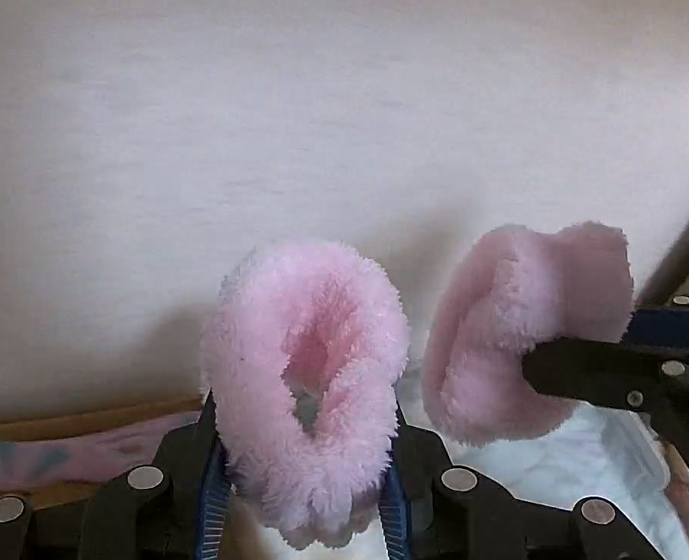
Judging from the image, how far is the spot at (x=568, y=551) from the spot at (x=485, y=495)?
1) 1 centimeter
2) 2 centimeters
2)
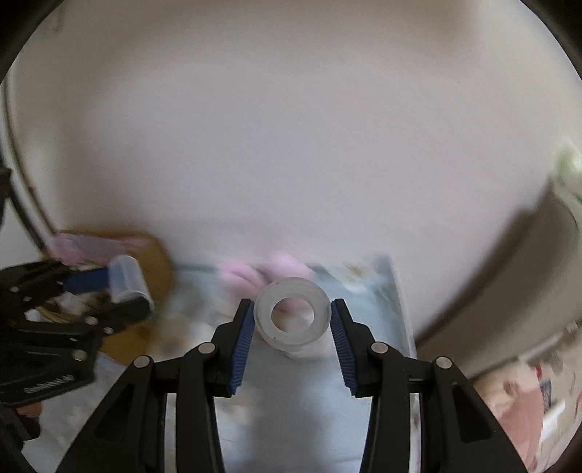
Judging from the image, how far is the spot at (x=323, y=91) from the spot at (x=264, y=421)?
1) 33 centimeters
2) 62 centimeters
1)
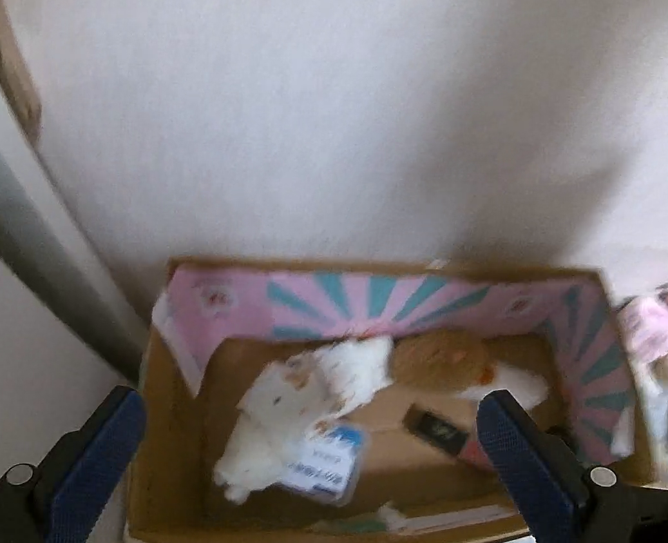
Judging from the image, how far is the spot at (x=351, y=119) from the spot at (x=170, y=505)?
1) 40 centimeters
2) 25 centimeters
3) 16 centimeters
4) 10 centimeters
2)
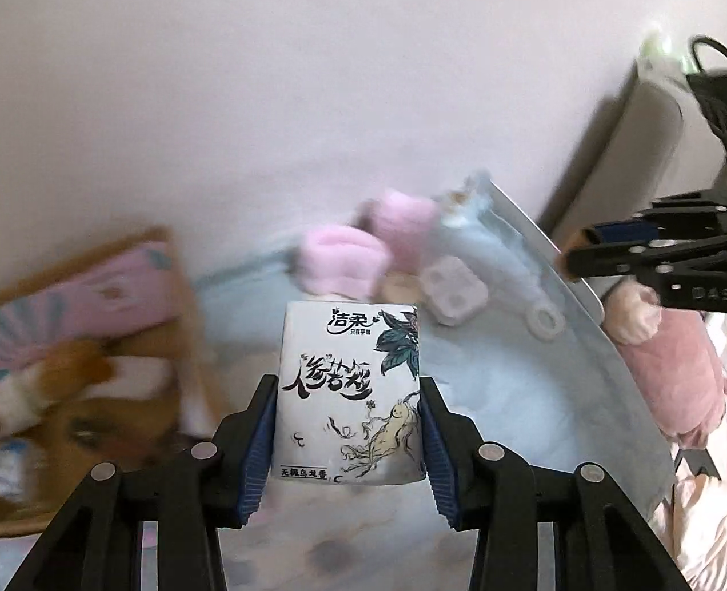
Judging from the image, how far is the spot at (x=219, y=510) from the spot at (x=250, y=303)?
1) 16 centimeters
2) 26 centimeters
2)
